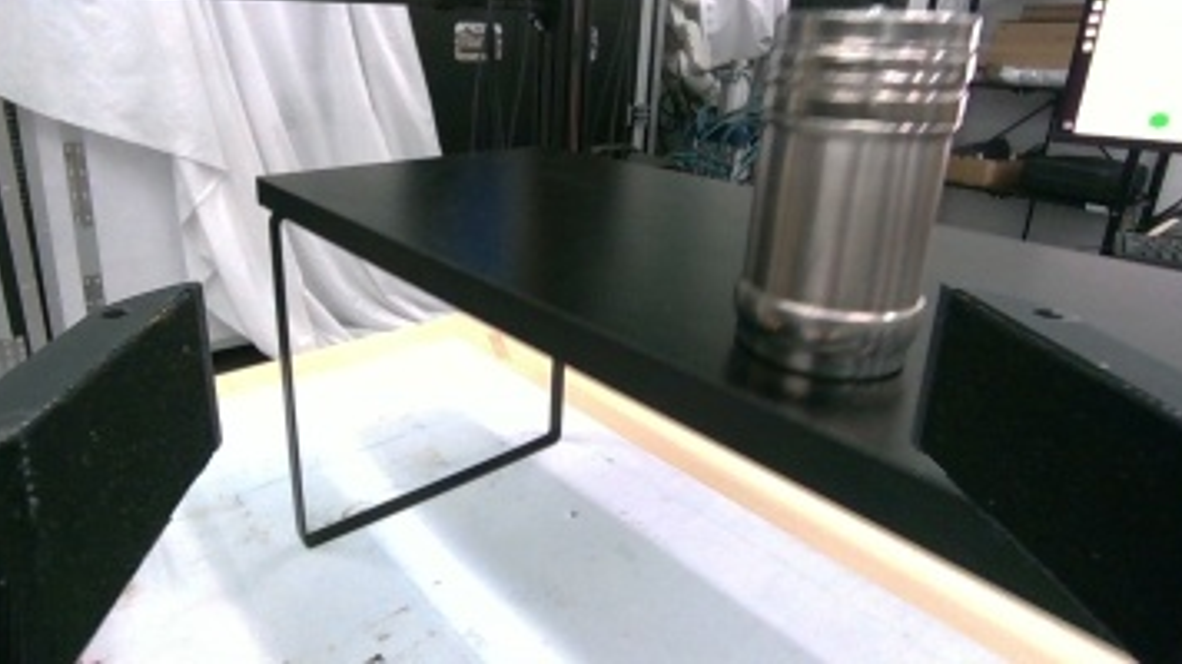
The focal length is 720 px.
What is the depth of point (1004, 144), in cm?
267.5
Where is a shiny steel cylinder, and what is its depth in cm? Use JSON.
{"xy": [871, 68], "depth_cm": 14.2}
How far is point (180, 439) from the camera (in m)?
0.08
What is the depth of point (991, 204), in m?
2.84
